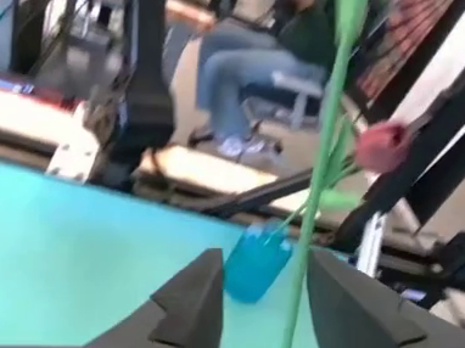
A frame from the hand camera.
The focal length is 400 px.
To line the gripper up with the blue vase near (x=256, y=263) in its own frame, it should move 1.5 cm to the right and 17.5 cm down.
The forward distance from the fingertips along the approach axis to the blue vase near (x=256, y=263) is 31.8 cm.
